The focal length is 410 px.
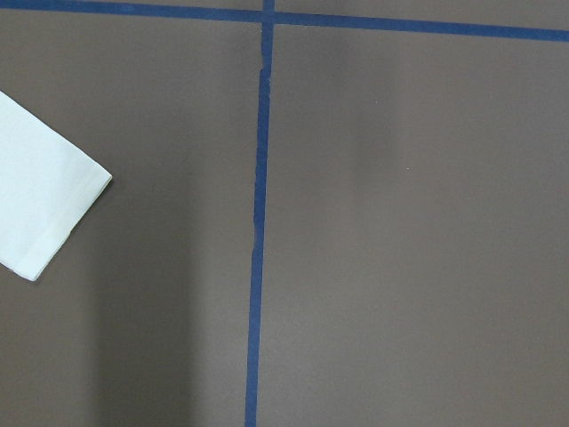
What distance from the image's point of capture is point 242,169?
35.9cm

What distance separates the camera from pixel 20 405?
358 mm

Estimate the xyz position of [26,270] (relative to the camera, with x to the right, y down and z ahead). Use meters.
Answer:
(-0.224, 0.051, 0.354)

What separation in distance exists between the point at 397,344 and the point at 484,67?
0.849ft

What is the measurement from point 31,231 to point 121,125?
0.393ft

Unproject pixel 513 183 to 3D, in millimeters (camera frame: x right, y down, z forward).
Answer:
(204, -26, 368)

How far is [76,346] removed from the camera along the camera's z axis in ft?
1.178

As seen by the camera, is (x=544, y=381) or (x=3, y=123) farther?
(x=544, y=381)

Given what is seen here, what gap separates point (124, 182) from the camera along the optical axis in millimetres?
356

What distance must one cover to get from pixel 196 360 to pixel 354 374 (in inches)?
5.57

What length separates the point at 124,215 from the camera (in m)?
0.357

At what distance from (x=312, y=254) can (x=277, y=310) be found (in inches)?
2.30

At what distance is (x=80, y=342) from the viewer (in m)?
0.359

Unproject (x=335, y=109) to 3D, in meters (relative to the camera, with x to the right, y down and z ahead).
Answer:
(0.044, -0.090, 0.360)

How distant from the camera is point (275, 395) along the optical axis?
1.204 feet

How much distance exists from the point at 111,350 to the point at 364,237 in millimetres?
244

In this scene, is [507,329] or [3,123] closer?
[3,123]

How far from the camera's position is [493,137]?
1.201 feet

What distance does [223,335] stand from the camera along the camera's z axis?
1.192 feet
